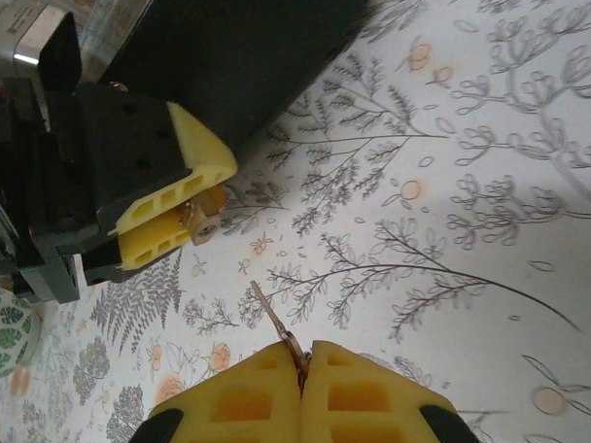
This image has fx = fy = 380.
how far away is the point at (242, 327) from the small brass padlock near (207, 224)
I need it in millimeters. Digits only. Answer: 75
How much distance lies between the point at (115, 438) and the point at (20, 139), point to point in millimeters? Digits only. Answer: 248
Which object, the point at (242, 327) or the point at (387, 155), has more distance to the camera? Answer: point at (242, 327)
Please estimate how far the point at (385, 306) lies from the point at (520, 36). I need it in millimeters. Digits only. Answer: 122
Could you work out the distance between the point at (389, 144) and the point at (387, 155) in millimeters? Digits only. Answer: 6
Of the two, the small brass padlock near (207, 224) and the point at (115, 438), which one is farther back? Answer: point at (115, 438)
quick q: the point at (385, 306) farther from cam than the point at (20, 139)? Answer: yes
